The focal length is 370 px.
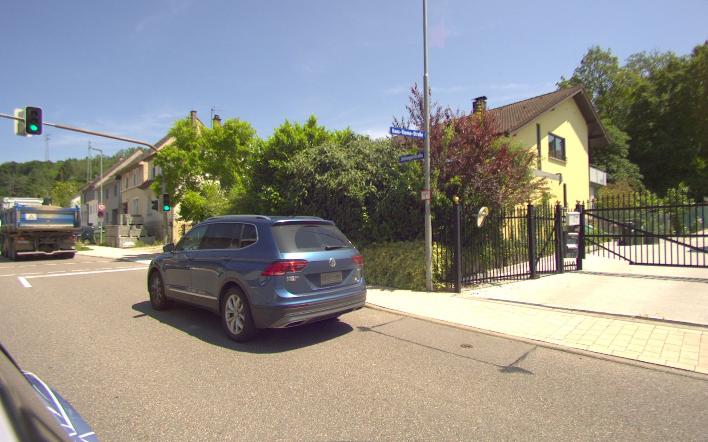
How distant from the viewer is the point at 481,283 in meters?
8.39

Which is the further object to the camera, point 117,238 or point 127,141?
point 117,238

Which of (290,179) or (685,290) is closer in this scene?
(685,290)

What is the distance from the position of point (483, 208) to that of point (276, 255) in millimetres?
5504

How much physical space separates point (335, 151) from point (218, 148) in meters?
10.2

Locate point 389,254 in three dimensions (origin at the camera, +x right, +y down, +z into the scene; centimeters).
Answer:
(51, 42, 458)

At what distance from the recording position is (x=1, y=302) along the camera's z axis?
772 cm

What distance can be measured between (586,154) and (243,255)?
27809 millimetres

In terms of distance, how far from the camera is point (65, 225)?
18454 millimetres

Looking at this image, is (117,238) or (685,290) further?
(117,238)

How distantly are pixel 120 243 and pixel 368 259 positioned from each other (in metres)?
29.2

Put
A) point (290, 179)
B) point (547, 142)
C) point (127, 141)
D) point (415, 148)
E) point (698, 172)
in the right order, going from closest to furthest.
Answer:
point (415, 148), point (290, 179), point (127, 141), point (547, 142), point (698, 172)

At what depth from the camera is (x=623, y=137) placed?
115ft

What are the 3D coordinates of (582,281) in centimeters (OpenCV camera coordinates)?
(506, 130, 797)

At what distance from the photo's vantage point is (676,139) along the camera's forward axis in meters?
39.4

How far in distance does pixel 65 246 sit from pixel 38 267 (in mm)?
3662

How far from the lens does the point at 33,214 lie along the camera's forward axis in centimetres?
1752

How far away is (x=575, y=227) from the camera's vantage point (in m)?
9.34

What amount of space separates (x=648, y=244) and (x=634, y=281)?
29.6 ft

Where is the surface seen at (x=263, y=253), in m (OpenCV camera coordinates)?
(-1.01, 0.40, 4.37)

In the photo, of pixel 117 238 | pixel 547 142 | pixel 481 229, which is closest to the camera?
pixel 481 229

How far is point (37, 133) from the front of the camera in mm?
14327

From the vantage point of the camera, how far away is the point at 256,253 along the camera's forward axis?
14.9 ft
